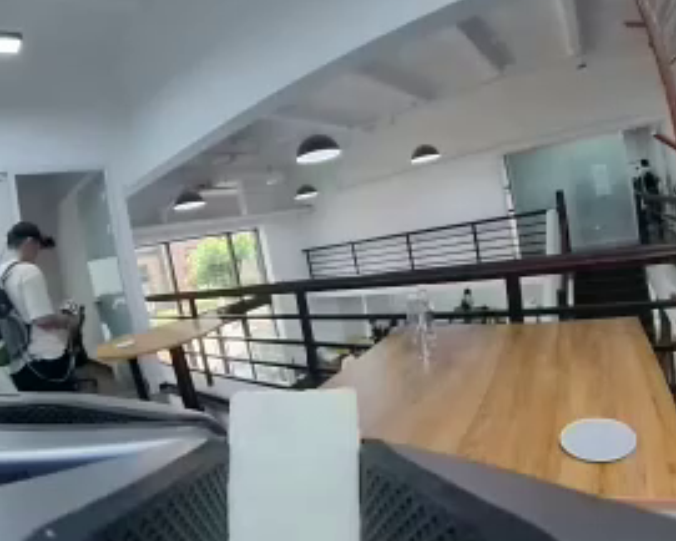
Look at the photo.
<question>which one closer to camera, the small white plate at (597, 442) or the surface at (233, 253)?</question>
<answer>the small white plate at (597, 442)</answer>
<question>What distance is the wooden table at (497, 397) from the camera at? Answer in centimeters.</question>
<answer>93 cm</answer>
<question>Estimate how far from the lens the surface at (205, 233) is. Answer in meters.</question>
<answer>6.61 m</answer>
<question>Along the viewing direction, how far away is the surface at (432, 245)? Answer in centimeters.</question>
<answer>683 cm</answer>
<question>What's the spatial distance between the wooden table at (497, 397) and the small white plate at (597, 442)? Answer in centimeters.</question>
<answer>31 cm</answer>
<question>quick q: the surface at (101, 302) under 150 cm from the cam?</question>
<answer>no</answer>
